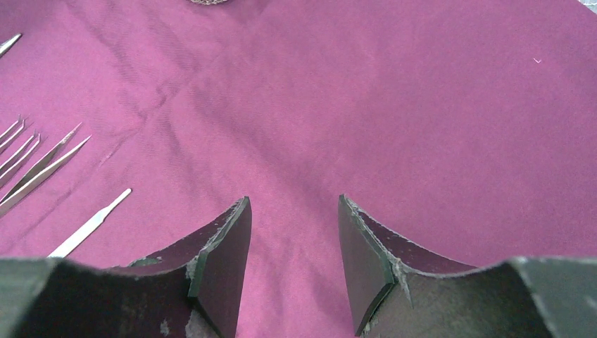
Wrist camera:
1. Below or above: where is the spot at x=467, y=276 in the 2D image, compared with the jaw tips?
below
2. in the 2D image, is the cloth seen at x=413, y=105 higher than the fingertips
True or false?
true
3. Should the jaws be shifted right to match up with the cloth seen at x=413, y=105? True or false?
true
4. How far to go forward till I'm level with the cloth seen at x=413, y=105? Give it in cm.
11.4 cm
